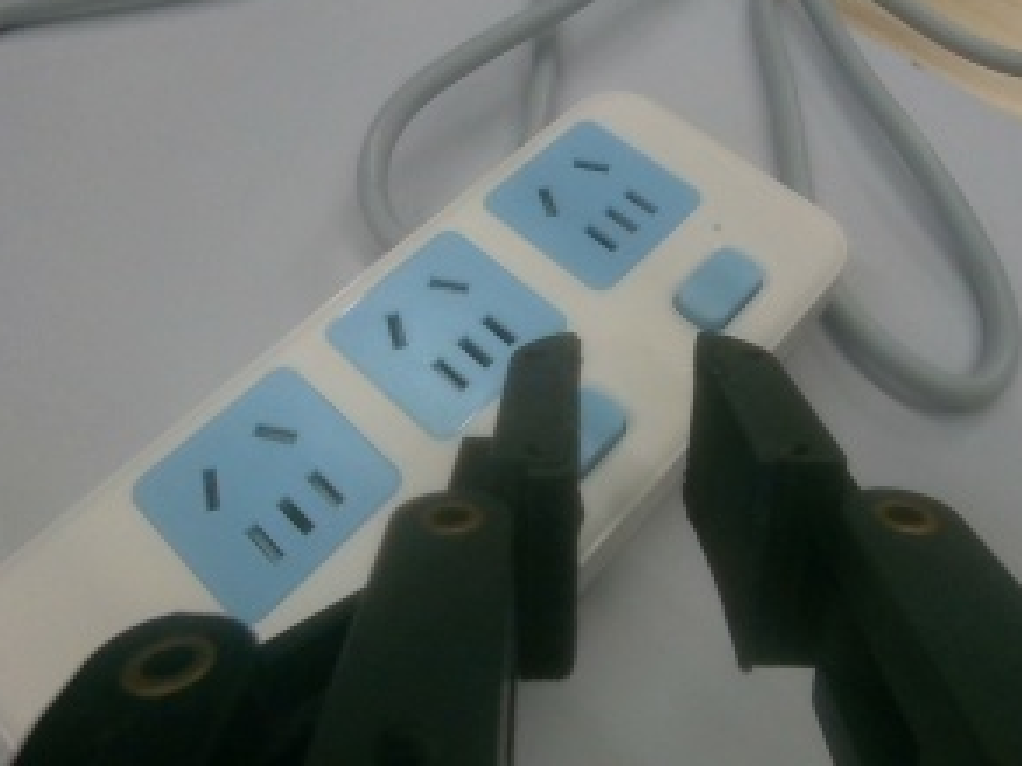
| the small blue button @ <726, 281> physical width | 0.5 inches |
